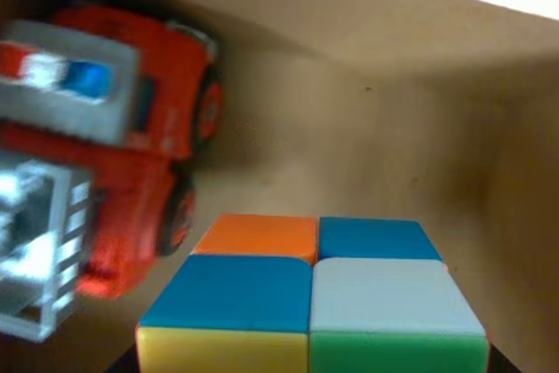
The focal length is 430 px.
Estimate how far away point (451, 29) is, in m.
0.113
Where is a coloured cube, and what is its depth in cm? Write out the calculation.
Pixel: (270, 236)
Opposite edges: (208, 231), (316, 241)
Apparent size = sqrt((316 - 208)^2 + (241 - 231)^2) = 108 px
True size: about 2.4 cm
Depth = focal length * true size / apparent size = 430 * 2.4 / 108 = 9.6 cm
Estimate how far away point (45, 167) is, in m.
0.106
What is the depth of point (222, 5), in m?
0.138
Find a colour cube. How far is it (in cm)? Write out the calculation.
Pixel: (282, 333)
Opposite edges: (146, 314), (473, 314)
Apparent size = 473 - 146 = 327 px
True size: about 5.1 cm
Depth = focal length * true size / apparent size = 430 * 5.1 / 327 = 6.7 cm
